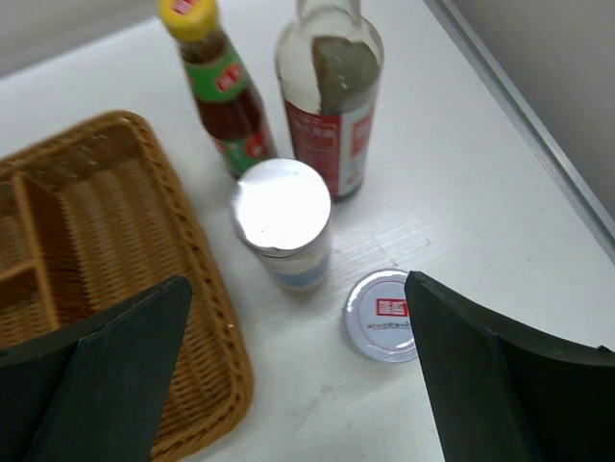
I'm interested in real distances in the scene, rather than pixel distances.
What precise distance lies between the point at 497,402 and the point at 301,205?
0.147 meters

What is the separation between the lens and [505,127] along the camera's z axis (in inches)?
15.18

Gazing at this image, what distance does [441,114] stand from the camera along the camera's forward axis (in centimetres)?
39.3

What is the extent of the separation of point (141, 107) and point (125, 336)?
38.2 centimetres

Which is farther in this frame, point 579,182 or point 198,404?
point 579,182

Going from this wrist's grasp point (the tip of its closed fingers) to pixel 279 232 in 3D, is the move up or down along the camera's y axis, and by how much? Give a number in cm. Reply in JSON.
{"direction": "up", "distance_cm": 2.0}

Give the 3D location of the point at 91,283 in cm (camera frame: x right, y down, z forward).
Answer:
(-20.2, 4.6, 34.9)

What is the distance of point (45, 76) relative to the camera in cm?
43.4

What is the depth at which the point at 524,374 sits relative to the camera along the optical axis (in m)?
0.067

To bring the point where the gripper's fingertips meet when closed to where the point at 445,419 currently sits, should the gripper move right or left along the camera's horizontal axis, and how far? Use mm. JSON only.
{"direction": "right", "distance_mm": 44}

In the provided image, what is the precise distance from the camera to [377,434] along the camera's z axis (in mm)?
309

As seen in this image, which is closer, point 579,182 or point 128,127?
point 128,127

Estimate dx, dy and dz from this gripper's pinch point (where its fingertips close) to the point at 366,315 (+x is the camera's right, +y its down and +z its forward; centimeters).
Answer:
(4.2, 3.2, 9.3)

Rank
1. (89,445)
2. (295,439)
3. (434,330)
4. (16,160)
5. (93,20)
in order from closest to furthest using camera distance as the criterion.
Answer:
1. (89,445)
2. (434,330)
3. (295,439)
4. (16,160)
5. (93,20)

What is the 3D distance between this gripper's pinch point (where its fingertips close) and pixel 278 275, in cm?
11.3

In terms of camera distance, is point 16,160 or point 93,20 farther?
point 93,20

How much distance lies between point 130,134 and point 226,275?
0.522ft

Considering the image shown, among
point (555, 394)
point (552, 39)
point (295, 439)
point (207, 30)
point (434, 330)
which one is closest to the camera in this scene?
point (555, 394)

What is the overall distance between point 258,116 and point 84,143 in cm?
17.4

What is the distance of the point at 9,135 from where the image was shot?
0.412 meters

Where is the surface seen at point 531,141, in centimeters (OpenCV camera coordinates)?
(23.0, -9.5, 38.6)

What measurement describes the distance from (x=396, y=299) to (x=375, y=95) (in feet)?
0.421

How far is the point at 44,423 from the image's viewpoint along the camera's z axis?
0.225 ft

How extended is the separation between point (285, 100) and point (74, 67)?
34.9 cm

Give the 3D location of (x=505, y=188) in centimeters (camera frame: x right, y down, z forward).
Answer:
(19.2, -4.5, 36.6)

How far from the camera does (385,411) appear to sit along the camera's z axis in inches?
12.34

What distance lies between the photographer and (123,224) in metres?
0.365
